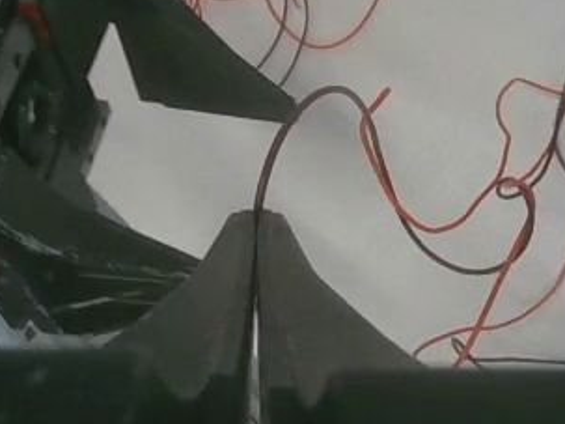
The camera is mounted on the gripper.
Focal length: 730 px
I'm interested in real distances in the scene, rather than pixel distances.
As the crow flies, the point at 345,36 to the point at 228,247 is 35.4cm.
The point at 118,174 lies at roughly 52.4cm from the camera.
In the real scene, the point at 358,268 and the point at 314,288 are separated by 32.6cm, point to point.
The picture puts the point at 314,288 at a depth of 10.2cm.
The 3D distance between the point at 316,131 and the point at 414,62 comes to 7.3cm.
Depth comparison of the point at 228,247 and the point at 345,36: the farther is the point at 345,36.
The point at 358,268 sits 42.5cm from the camera.
